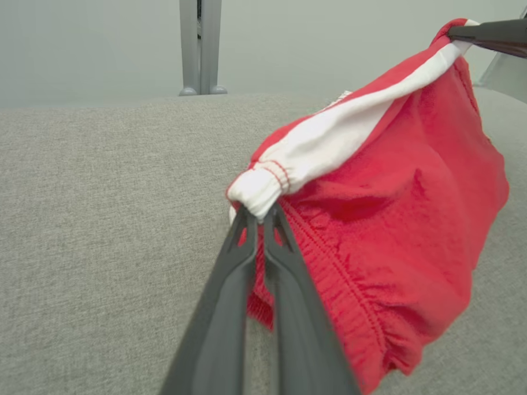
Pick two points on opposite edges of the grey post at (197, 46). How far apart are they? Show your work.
Real span ≈ 7.5 cm
Endpoints: (181, 46), (218, 46)
Apparent span = 218 − 181 = 37 px
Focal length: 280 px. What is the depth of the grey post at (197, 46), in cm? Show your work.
Depth = focal length × real span ÷ apparent span = 280 × 7.5 ÷ 37 = 56.8 cm
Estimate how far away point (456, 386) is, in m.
0.137
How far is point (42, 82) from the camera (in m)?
0.504
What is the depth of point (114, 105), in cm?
28.7
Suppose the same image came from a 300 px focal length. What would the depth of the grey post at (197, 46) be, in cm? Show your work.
Depth = focal length × real span ÷ apparent span = 300 × 7.5 ÷ 37 = 60.8 cm
